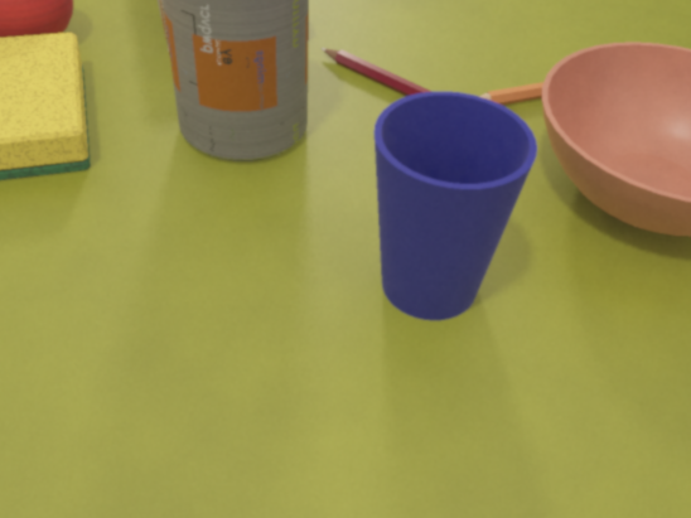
Between the spot at [72, 76] and the spot at [441, 226], the one that comes first in depth is the spot at [441, 226].
Between the sponge located at [14, 109] and the cup located at [441, 217], the distance is 9.8 inches.
The image puts the cup located at [441, 217] at a depth of 12.0 inches.
